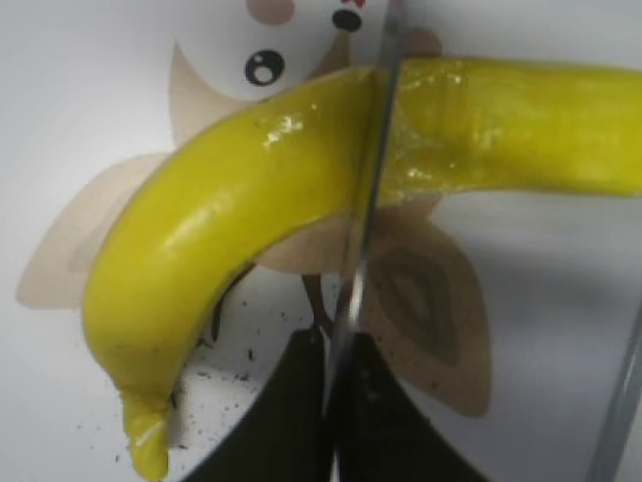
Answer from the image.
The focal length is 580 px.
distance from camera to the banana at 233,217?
12.9 cm.
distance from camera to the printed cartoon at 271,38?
15.4 cm.
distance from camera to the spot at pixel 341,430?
10.6 cm.
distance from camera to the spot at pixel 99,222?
16.2 cm.
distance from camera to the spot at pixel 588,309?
17.0 cm.
